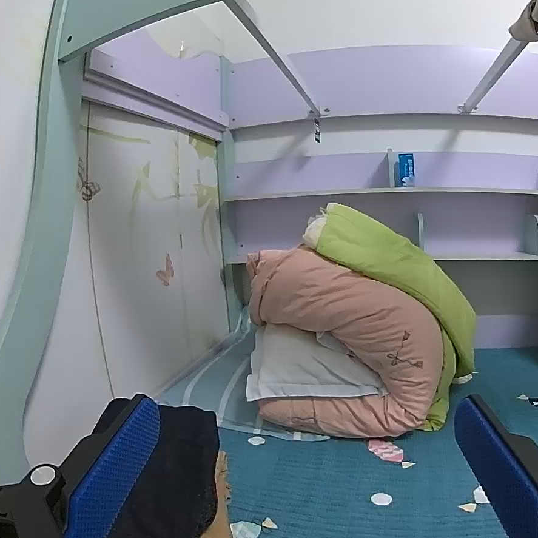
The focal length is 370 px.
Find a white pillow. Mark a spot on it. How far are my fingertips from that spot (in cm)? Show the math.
Where the fingertips would meet: pixel (306, 389), depth ≈ 13.1 cm
White pillow: pixel (291, 363), depth ≈ 92.5 cm
Forward = object depth − fingertip depth = 92.5 − 13.1 = 79.4 cm
Right of the fingertips ≈ -3.8 cm
Down from the fingertips ≈ 14.1 cm
Total distance = √(forward² + right² + down²) = √(79.4² + (-3.8)² + 14.1²) = 80.7 cm
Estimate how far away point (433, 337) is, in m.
0.889
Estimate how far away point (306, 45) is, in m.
1.279
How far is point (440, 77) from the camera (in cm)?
118.5
